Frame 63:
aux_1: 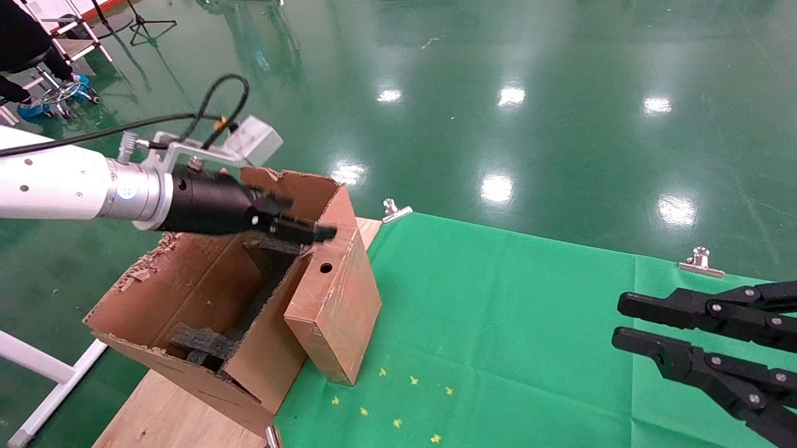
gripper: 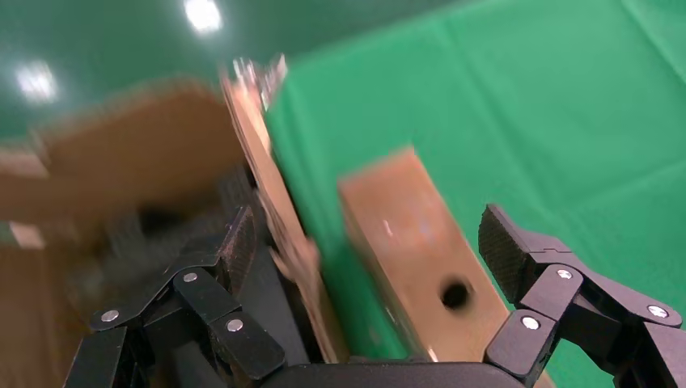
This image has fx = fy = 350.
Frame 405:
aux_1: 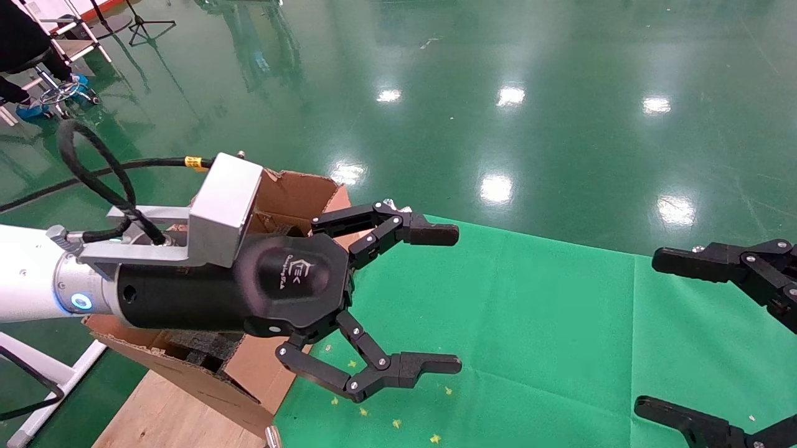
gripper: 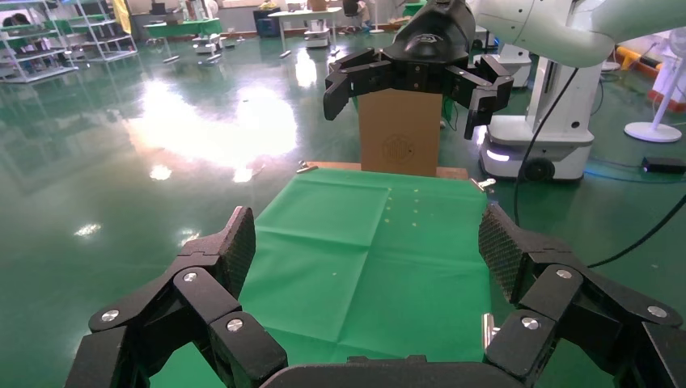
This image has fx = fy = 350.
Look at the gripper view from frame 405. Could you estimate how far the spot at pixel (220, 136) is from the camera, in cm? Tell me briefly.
Its depth is about 296 cm.
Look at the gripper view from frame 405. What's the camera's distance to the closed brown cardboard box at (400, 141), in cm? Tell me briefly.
It's 151 cm away.
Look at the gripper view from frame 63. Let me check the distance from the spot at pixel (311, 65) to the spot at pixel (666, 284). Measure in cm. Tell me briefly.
51 cm or so.
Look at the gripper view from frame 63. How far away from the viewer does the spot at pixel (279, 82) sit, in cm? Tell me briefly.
Roughly 45 cm.
